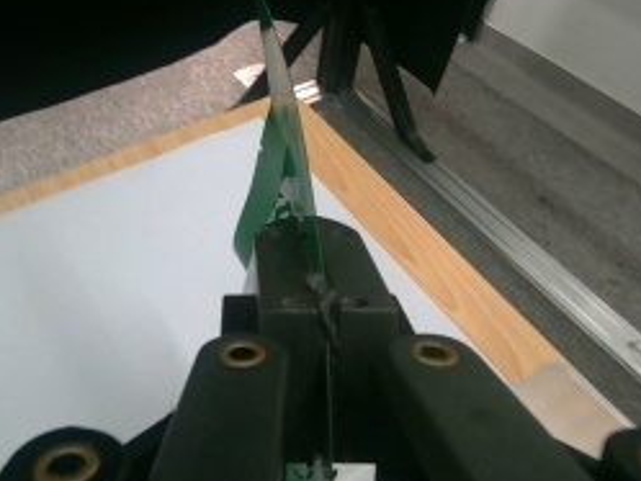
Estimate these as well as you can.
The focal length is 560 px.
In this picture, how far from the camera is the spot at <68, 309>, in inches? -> The camera is 15.0 in from the spot at <68, 309>.
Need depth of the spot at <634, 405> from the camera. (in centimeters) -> It's about 112.8 cm away.
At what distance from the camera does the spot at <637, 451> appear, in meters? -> Maybe 0.061 m.
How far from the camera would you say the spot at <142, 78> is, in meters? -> Somewhere near 1.603 m.
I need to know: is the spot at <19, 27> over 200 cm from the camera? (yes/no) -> No
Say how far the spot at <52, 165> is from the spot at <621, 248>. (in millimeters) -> Somewhere around 1386 mm.
